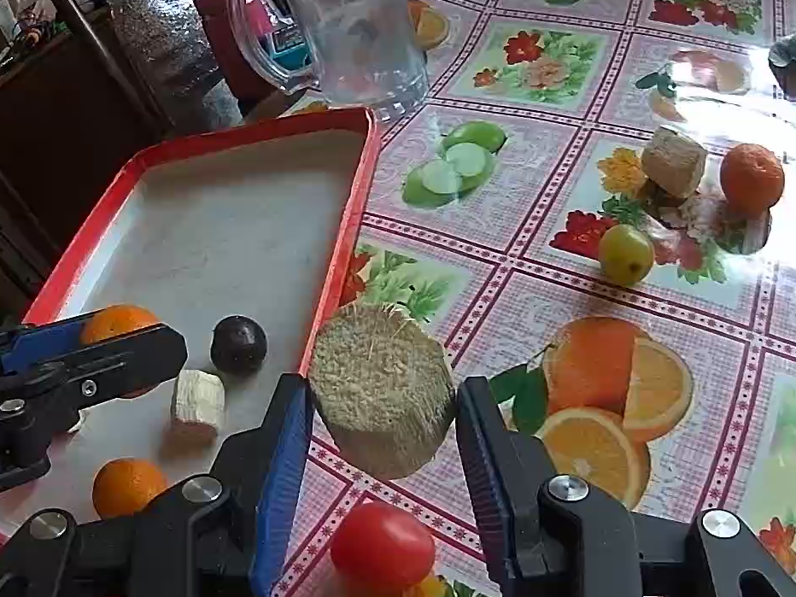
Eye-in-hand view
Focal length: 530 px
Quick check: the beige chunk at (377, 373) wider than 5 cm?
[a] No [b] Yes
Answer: a
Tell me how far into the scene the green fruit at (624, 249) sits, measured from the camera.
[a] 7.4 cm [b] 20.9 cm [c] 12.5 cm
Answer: b
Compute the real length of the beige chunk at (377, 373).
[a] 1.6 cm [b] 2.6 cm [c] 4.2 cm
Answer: c
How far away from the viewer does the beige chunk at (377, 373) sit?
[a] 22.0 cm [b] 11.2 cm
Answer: b
